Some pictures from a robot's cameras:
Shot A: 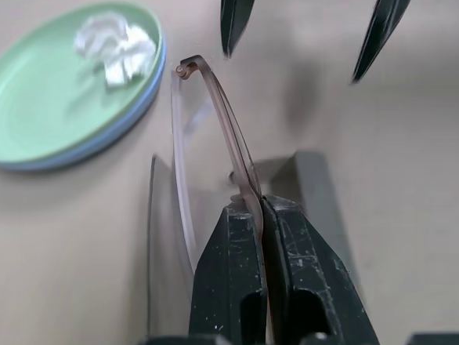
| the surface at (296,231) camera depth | 3.0 inches |
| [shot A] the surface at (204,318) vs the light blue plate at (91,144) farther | the light blue plate at (91,144) |
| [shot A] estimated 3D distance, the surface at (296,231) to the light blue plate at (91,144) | 7.8 inches |
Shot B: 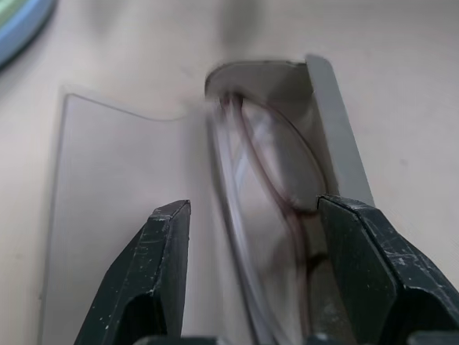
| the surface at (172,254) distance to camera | 2.9 inches |
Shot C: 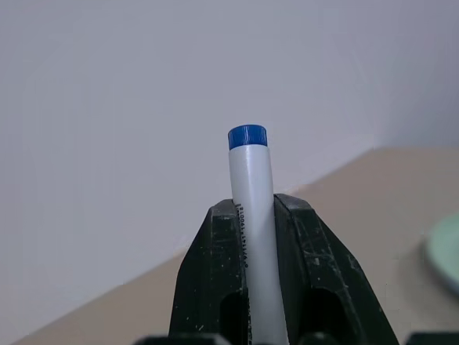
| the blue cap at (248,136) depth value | 4.0 inches |
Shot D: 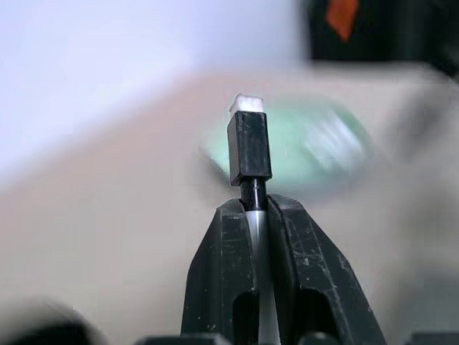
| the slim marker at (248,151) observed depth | 4.1 inches |
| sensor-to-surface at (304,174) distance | 14.4 inches |
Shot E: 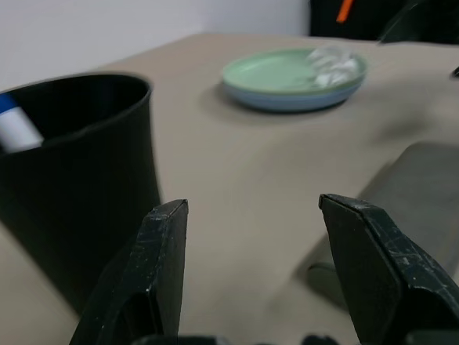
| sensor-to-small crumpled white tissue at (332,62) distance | 17.1 inches |
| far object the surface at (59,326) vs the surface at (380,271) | the surface at (59,326) |
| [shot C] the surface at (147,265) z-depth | 21.4 inches |
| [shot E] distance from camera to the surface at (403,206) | 7.7 inches |
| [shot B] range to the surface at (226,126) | 6.2 inches |
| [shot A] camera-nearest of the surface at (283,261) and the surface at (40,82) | the surface at (283,261) |
